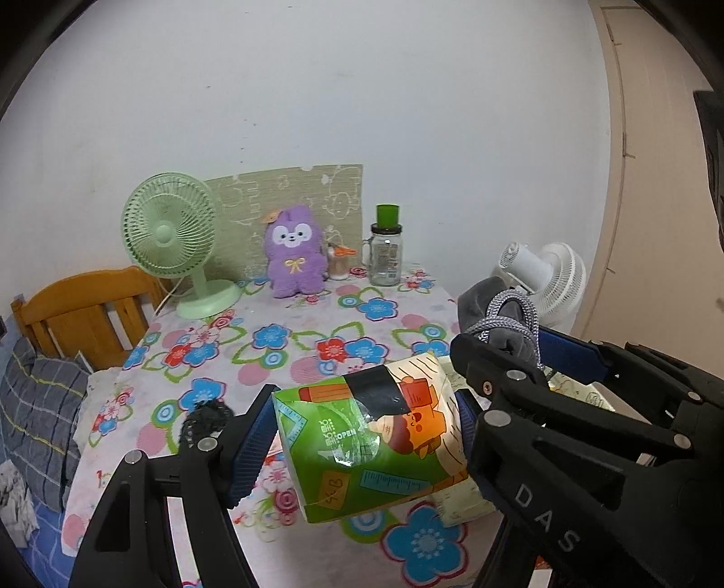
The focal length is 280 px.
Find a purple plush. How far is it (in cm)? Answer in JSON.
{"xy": [297, 253], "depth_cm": 59.5}
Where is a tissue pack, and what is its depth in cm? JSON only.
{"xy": [367, 443], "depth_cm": 9.3}
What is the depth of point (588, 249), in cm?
91.0
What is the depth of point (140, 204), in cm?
35.6
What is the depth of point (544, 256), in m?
0.736
